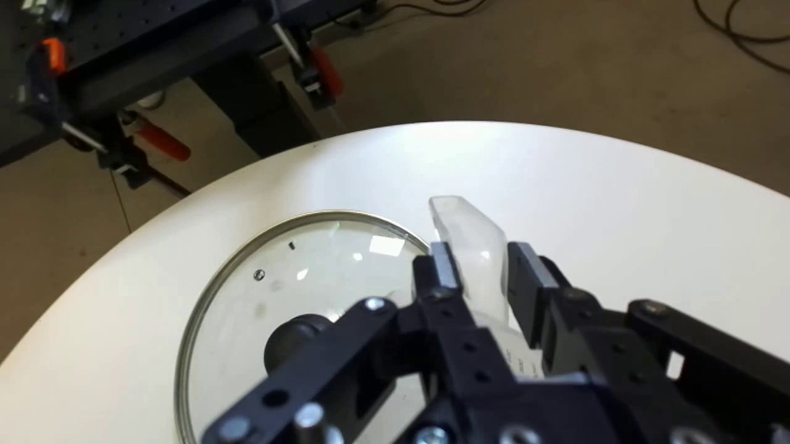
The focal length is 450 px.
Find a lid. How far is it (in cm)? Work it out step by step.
Position in the image: (330, 258)
Edges: (176, 372), (399, 226)
Size in the image = √((399 - 176)² + (372 - 226)²) = 267 px
Actual size ≈ 22.6 cm
Depth = focal length × actual size / size in the image = 450 × 22.6 / 267 = 38.1 cm
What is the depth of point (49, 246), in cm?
172.7
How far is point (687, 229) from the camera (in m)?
0.329
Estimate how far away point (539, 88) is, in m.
1.384
